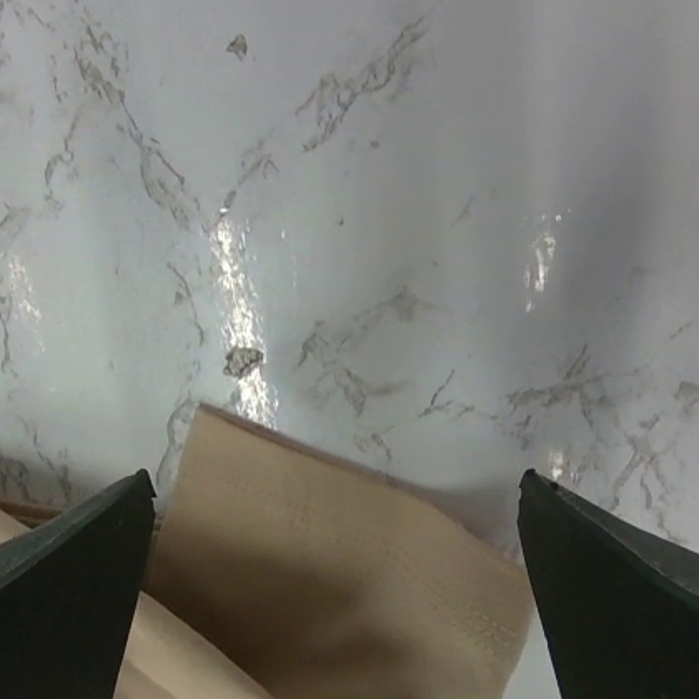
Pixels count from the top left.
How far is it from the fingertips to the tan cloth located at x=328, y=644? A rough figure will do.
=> 9 centimetres.
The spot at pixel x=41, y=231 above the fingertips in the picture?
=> Yes.
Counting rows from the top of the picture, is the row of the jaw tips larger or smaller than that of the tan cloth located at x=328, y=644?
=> Smaller.
